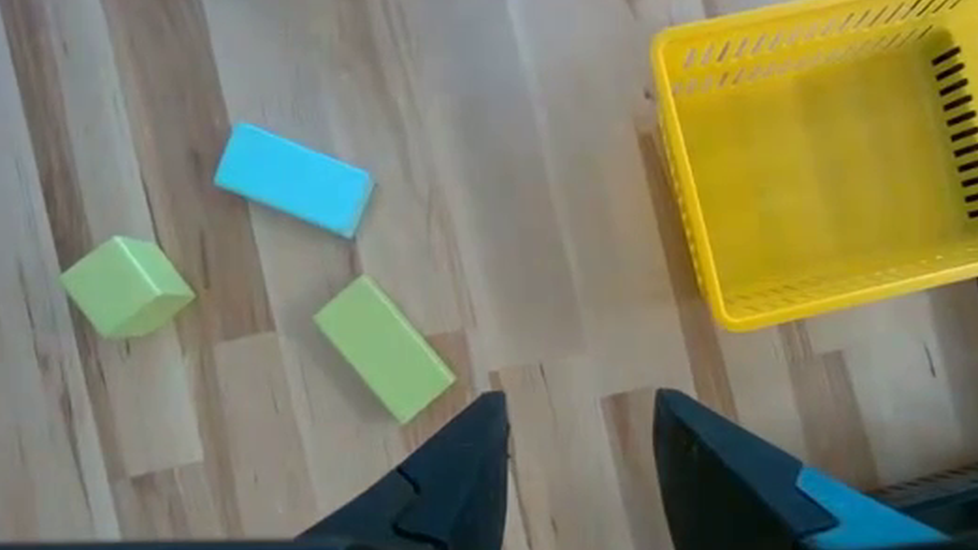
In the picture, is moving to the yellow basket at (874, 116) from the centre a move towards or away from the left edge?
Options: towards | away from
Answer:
away from
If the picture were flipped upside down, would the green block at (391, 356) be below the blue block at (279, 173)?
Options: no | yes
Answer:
no
